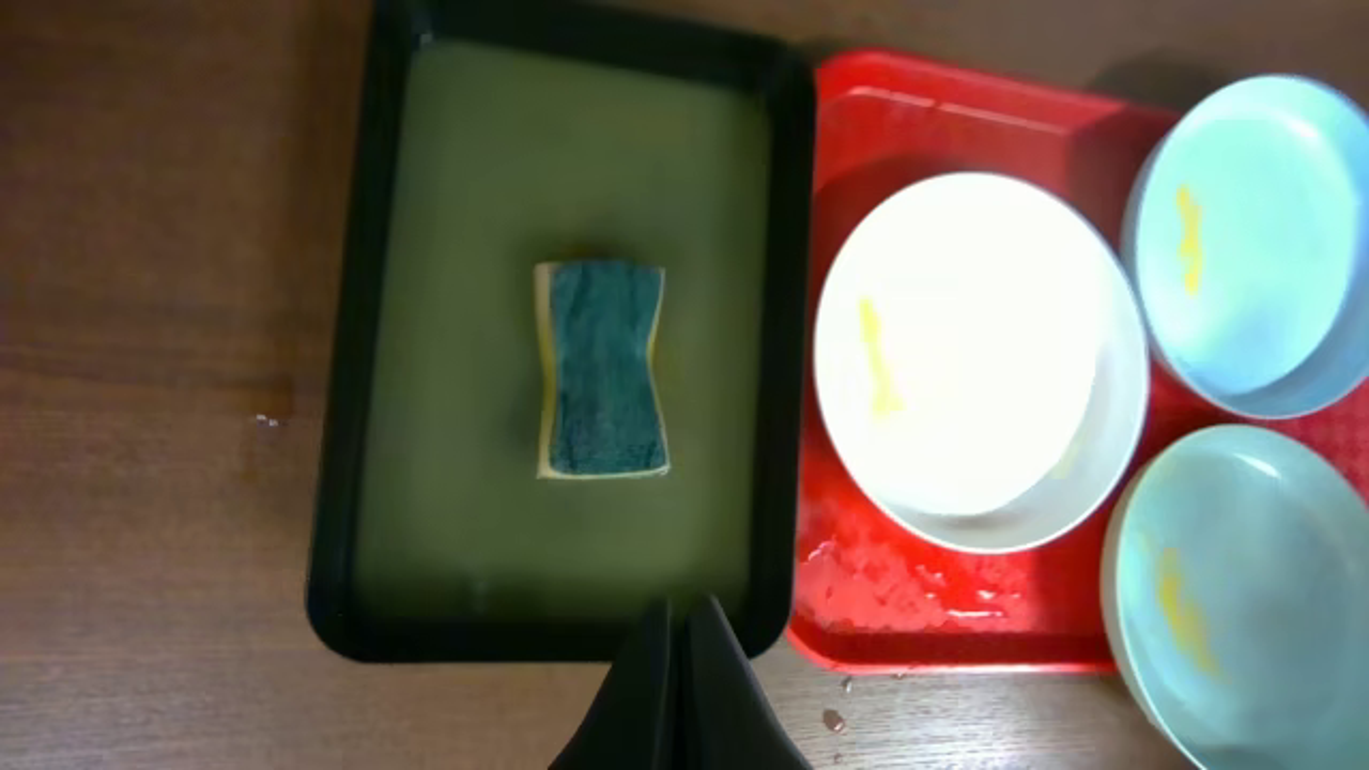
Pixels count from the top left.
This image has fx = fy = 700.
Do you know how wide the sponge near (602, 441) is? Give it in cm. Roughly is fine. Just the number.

4

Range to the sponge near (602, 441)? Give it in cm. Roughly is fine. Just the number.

29

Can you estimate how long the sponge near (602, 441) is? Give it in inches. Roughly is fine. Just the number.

4

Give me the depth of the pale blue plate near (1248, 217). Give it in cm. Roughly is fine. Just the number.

40

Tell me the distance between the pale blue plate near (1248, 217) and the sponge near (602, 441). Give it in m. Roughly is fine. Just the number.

0.40

